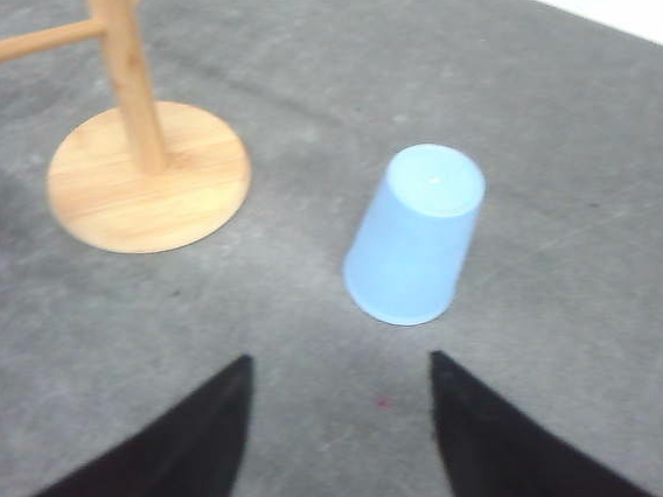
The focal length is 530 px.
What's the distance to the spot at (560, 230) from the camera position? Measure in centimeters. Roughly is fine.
43
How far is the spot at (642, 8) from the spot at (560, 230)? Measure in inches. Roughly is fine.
13
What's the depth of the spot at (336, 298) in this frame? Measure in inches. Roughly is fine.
15
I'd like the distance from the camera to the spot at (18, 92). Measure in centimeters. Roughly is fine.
46
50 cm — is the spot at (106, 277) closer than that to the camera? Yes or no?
Yes
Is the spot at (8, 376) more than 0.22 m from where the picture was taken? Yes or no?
Yes
